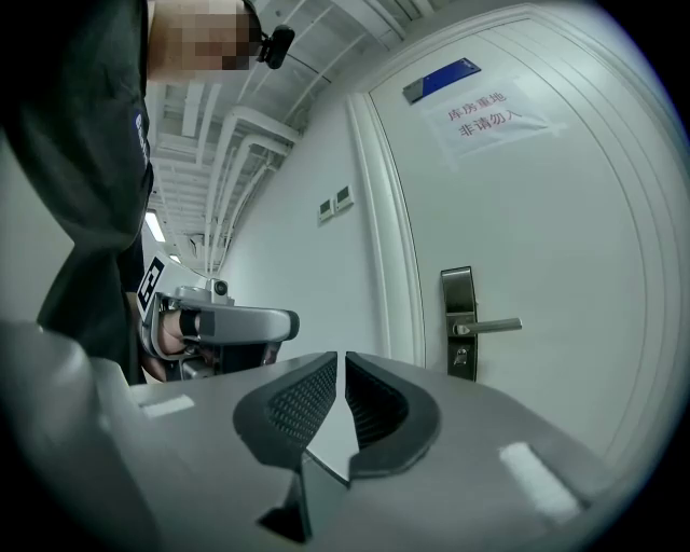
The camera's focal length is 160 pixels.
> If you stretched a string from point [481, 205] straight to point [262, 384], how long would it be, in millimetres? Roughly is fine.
471
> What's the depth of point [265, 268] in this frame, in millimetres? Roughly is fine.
1193
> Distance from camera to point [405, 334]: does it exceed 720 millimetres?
No
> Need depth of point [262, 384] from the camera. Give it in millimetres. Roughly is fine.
60
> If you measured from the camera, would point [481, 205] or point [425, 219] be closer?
point [481, 205]
